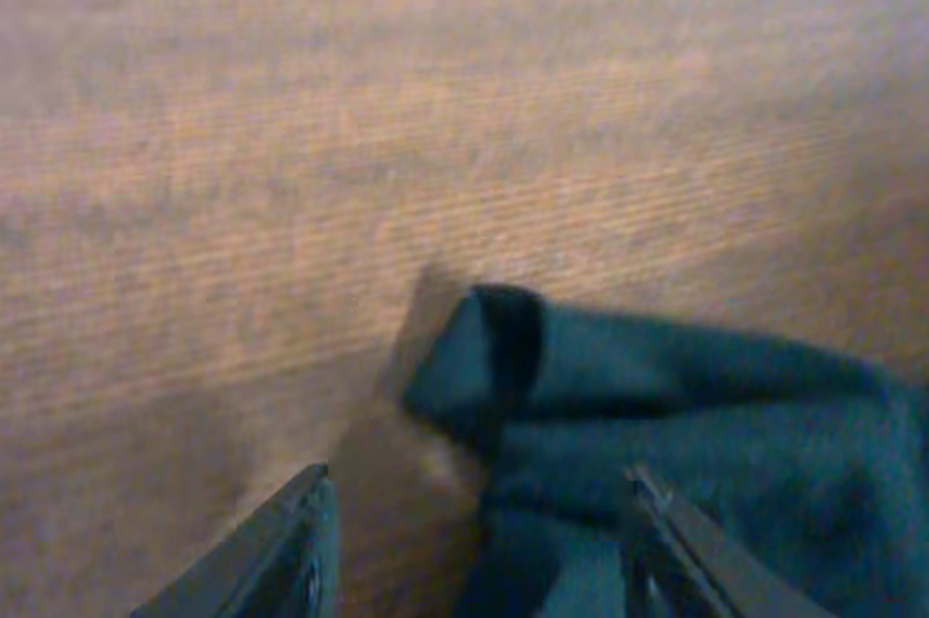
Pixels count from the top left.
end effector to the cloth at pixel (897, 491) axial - 1 inch.
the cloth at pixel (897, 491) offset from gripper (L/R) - 3 inches right.
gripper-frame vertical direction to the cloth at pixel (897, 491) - Go down.
